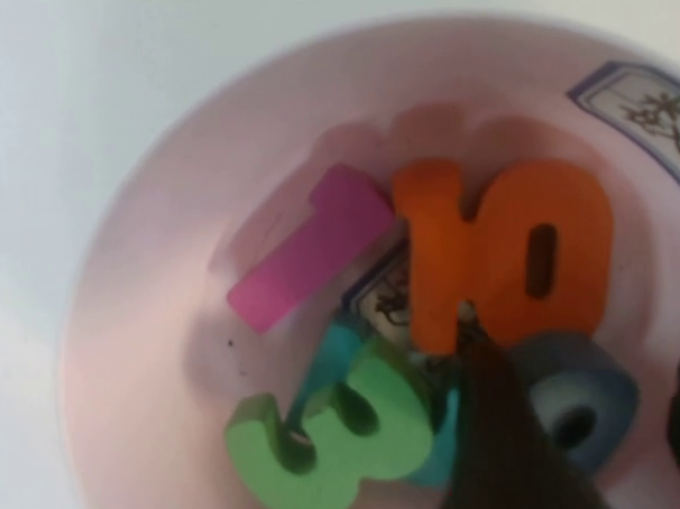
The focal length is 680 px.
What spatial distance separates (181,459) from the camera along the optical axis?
14.0 centimetres

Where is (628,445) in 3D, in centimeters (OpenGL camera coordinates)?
(5.8, -3.9, -13.9)

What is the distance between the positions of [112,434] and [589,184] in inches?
4.10

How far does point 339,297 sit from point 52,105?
7.5cm

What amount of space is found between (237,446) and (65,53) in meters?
0.091

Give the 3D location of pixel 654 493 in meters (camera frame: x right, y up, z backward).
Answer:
(0.062, -0.047, -0.135)

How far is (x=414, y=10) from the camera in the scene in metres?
0.136

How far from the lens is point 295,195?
14.6 centimetres

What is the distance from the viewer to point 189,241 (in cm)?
14.2

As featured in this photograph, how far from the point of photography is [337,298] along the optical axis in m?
0.151

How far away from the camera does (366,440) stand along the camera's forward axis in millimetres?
133

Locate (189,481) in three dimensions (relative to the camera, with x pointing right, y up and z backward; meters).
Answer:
(-0.031, -0.047, -0.139)

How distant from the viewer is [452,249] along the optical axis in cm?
13.5

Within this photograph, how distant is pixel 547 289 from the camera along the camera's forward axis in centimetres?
14.2

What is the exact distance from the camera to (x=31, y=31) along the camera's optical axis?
146mm

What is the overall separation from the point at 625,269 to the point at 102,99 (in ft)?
0.379

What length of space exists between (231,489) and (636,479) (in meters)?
0.083

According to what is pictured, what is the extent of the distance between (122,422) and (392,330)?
0.059 metres
